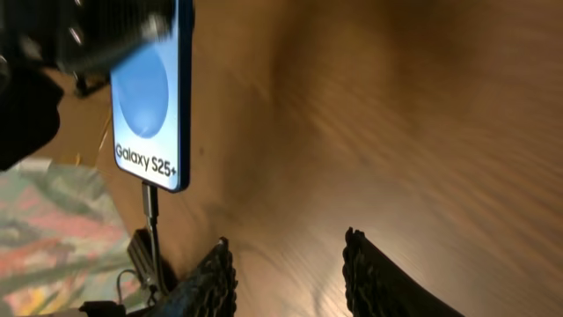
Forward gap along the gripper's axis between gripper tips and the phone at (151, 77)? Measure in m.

Something like 0.085 m.

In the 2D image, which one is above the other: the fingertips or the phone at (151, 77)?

The phone at (151, 77) appears above the fingertips in the 2D image.

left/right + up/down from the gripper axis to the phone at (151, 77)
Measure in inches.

Move the gripper 2.7 in to the left and 1.8 in up.

